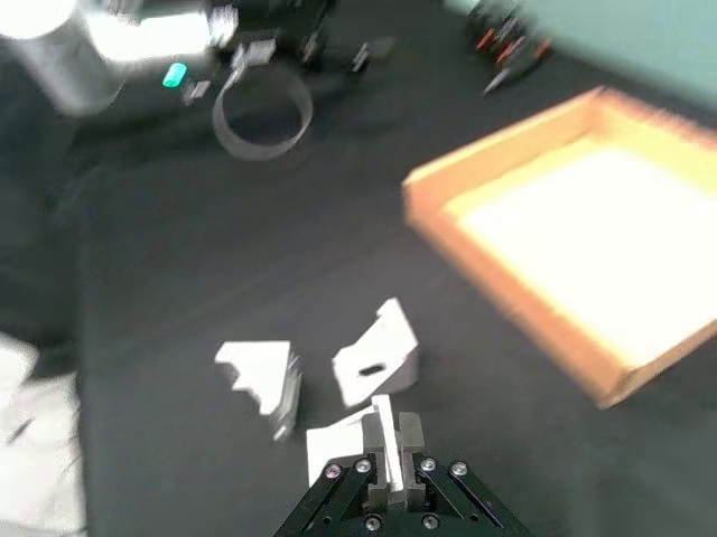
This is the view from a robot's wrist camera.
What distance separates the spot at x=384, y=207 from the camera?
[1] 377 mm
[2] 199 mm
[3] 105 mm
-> 1
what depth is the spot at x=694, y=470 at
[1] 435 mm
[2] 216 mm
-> 2
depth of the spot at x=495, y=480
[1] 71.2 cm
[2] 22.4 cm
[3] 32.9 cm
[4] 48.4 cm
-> 2
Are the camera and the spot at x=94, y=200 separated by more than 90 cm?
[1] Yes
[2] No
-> 2
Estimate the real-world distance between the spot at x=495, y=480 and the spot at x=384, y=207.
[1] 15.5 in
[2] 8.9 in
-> 2
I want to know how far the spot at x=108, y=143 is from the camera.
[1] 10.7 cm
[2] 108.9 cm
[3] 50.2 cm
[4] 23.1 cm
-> 3
